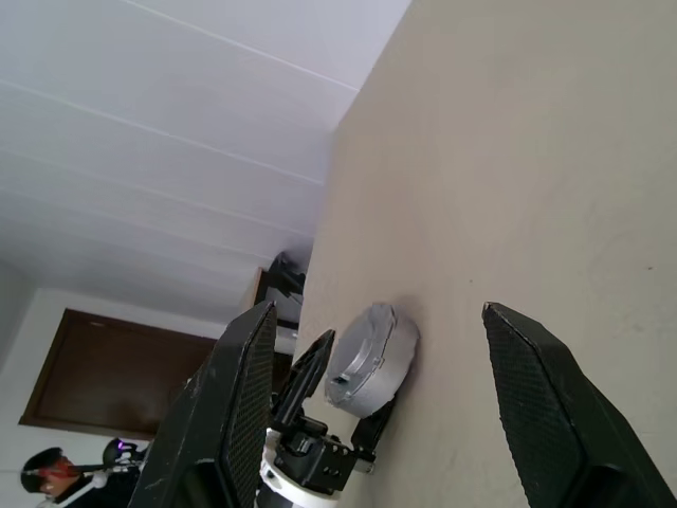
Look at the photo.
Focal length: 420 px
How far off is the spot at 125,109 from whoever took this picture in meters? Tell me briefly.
Looks like 0.857 m.
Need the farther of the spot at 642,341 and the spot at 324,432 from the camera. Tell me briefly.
The spot at 324,432, I'd say.
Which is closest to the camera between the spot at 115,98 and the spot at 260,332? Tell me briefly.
The spot at 260,332, it seems.
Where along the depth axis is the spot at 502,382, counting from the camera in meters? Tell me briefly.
About 0.091 m from the camera.
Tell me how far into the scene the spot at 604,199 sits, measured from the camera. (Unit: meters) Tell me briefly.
Roughly 0.180 m.
